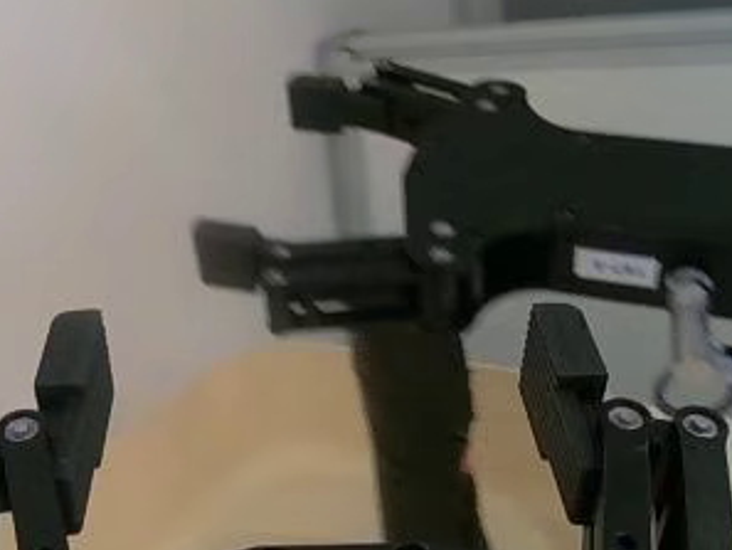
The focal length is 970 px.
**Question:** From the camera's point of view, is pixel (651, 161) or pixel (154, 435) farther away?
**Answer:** pixel (154, 435)

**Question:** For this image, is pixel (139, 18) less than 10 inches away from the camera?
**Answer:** no

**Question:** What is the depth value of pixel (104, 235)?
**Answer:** approximately 23.5 inches

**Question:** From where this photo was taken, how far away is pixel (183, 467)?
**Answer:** approximately 22.1 inches

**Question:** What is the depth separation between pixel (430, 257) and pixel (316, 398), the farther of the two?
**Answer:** approximately 12.9 inches

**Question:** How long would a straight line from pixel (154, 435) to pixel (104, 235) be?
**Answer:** approximately 5.2 inches

